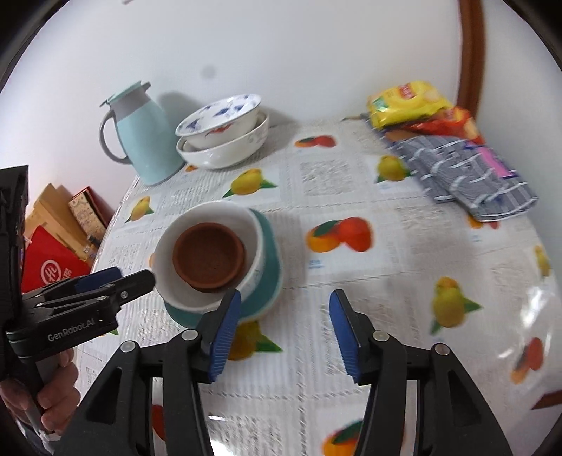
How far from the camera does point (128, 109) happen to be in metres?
0.284

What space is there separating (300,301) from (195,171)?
352mm

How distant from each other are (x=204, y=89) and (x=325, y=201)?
39.8 cm

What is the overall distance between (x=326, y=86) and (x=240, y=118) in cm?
25.5

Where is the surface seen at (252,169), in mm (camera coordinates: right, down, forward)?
(-58, -123, 363)

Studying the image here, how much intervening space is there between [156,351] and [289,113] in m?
0.540

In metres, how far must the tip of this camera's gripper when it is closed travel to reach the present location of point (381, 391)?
0.086

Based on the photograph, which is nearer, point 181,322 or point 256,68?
point 181,322

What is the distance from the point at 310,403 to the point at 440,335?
0.152 metres

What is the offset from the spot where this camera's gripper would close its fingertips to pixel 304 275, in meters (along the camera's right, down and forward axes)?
(0.020, 0.004, 0.115)

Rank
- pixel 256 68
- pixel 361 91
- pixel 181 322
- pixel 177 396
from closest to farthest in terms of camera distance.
pixel 177 396
pixel 181 322
pixel 256 68
pixel 361 91

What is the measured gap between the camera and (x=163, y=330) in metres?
0.226

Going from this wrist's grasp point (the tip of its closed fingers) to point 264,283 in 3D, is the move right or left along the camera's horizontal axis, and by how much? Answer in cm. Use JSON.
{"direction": "left", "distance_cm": 2.1}

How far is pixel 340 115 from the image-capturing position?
47.3 cm

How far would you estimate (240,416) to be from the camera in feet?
0.523

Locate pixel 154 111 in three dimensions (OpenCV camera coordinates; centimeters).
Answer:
(-27.6, -26.9, 33.3)

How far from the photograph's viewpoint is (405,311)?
19.7 centimetres

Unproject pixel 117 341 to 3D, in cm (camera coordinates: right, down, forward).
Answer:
(-24.7, 14.9, 21.8)

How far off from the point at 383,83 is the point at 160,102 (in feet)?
1.836

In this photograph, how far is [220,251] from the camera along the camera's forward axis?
21.3 cm

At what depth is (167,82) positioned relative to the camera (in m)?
0.355

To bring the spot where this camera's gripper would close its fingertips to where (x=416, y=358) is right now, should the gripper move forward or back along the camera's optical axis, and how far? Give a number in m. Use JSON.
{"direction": "back", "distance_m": 0.067}

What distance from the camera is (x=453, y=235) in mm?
233

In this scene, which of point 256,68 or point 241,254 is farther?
point 256,68

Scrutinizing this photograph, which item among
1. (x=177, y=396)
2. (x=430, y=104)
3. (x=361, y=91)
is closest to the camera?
(x=177, y=396)

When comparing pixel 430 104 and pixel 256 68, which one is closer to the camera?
pixel 430 104

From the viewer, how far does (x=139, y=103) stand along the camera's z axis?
29.6cm
